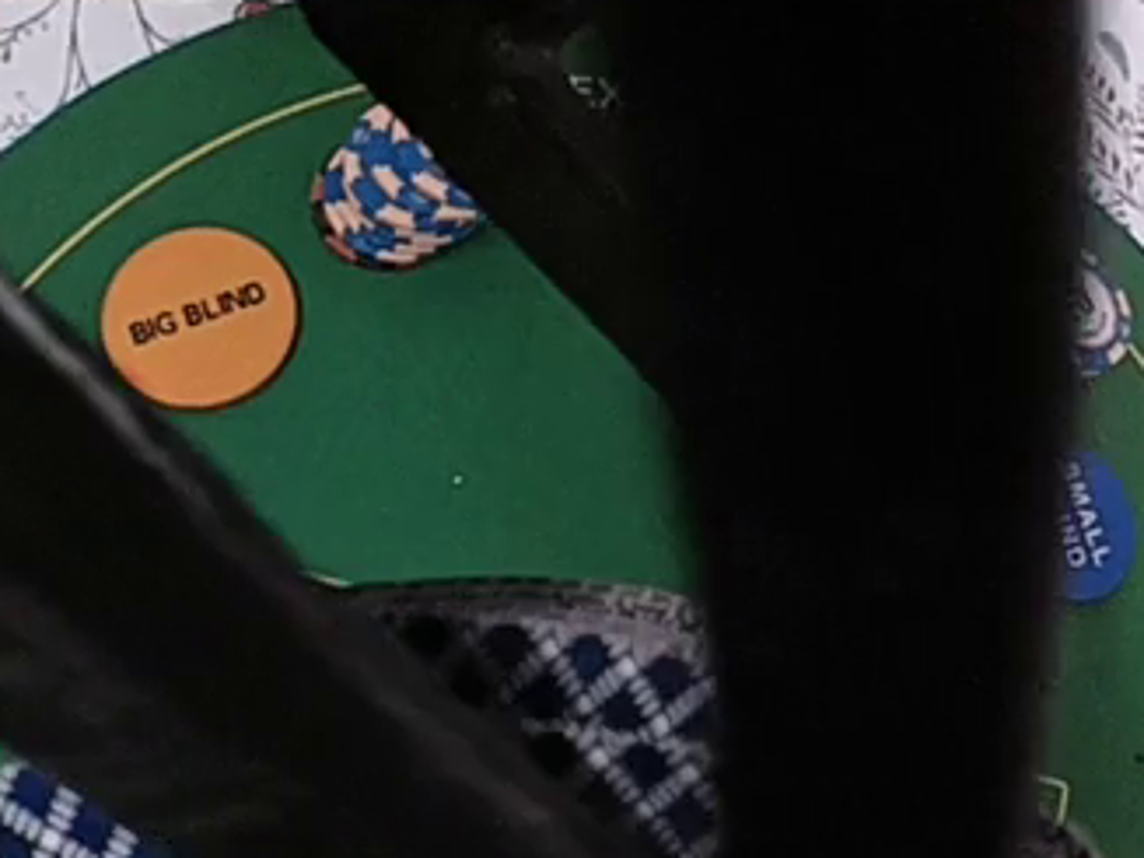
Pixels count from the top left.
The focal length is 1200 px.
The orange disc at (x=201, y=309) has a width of 4.9 cm.
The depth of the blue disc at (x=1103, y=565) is 31.9 cm.
